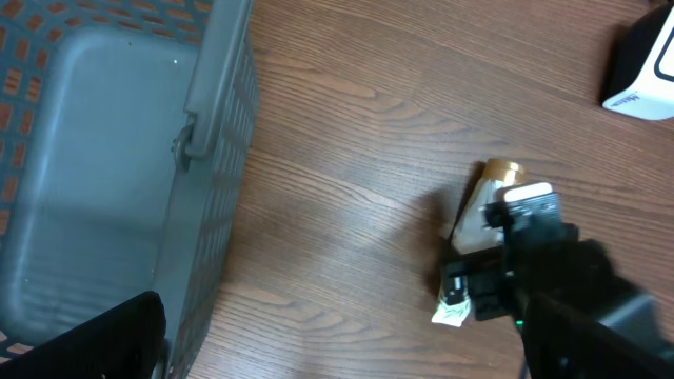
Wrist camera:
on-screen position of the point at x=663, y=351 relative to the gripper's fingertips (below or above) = below
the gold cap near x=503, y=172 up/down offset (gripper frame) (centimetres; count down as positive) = 9.0
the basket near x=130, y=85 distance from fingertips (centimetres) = 42.7
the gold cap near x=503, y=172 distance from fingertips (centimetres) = 38.1
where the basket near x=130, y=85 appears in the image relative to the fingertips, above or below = above
